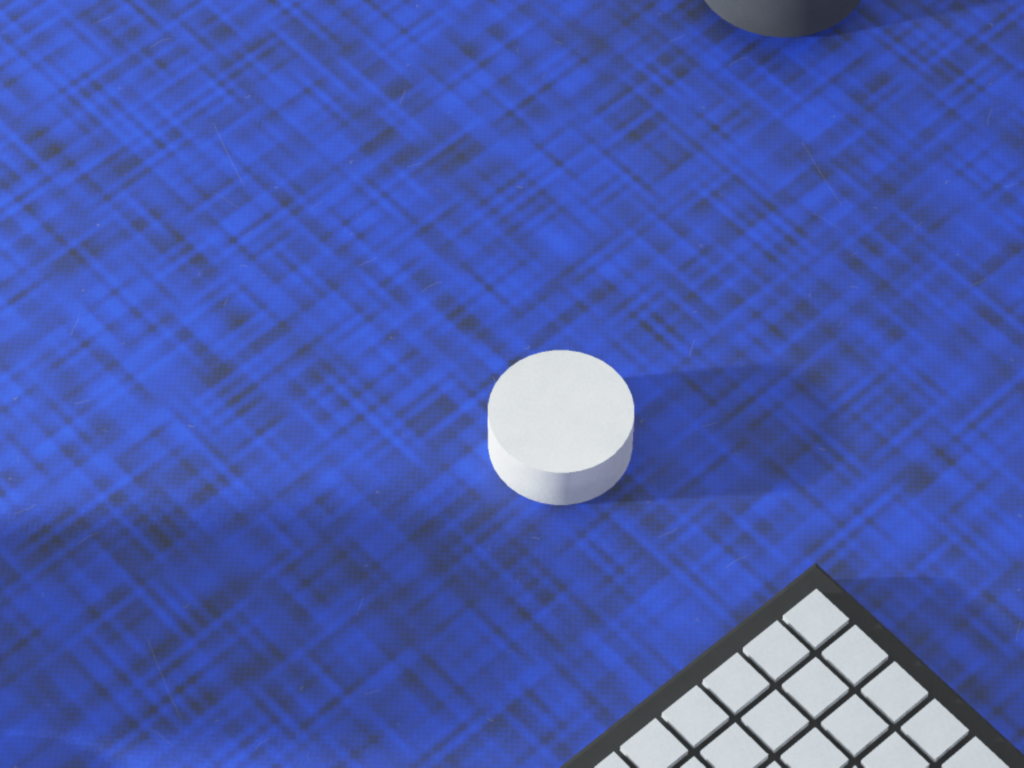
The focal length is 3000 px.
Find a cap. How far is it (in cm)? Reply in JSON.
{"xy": [560, 427], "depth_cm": 107.0}
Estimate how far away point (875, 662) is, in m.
1.02
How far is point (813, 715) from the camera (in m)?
1.01
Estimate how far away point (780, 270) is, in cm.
113.6
